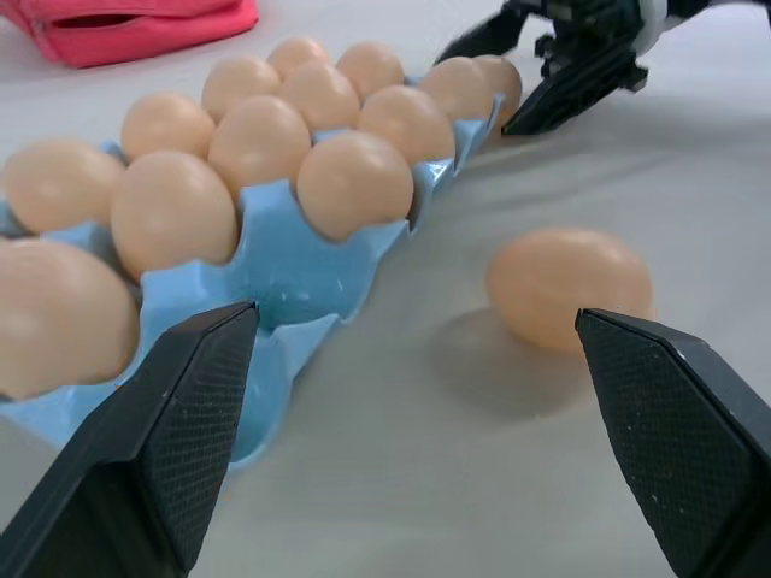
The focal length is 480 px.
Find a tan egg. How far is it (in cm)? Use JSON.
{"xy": [549, 273], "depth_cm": 14.5}
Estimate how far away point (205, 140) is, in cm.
19.5
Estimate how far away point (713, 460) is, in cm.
6.3
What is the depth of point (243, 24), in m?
0.461
